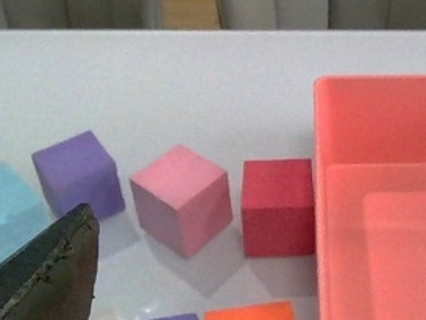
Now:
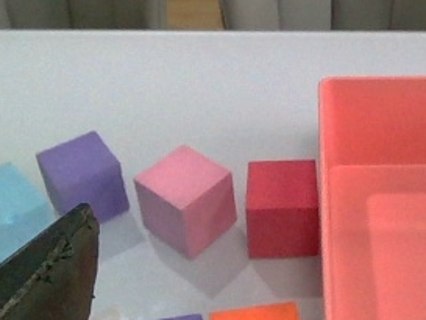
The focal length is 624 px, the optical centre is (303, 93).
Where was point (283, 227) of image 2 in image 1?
[278, 225]
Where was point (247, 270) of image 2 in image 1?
[243, 269]
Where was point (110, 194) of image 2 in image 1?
[105, 194]
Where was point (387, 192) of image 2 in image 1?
[383, 191]
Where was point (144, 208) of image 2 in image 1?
[139, 207]
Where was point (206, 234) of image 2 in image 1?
[202, 234]
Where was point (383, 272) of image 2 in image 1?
[379, 271]
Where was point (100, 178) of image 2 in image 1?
[96, 178]
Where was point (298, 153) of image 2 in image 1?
[294, 152]
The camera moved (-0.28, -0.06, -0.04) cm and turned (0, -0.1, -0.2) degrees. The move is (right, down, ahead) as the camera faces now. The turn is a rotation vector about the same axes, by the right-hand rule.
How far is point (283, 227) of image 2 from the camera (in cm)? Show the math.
Same point in image 1: (278, 225)
Lens distortion: small
With the camera's turn undone = (278, 225) rotated by (0, 0.1, 0.2) degrees = (279, 225)
Disparity in x = 279 − 283 = -4 px, too small to triangulate
Depth by eye ≈ 51.7 cm
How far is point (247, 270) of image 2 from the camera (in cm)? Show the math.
Same point in image 1: (243, 269)
Lens distortion: small
With the camera's turn undone = (243, 269) rotated by (0, 0.1, 0.2) degrees = (243, 269)
Disparity in x = 243 − 247 = -4 px, too small to triangulate
Depth by eye ≈ 53.2 cm
